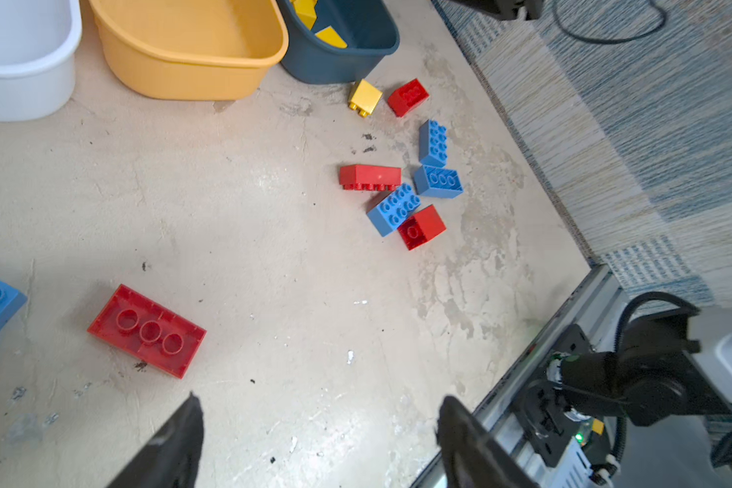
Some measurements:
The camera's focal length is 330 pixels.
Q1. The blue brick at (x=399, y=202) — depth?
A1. about 14.9 inches

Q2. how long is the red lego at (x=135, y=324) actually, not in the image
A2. about 2.5 inches

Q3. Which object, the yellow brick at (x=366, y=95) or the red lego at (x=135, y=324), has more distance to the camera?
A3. the yellow brick

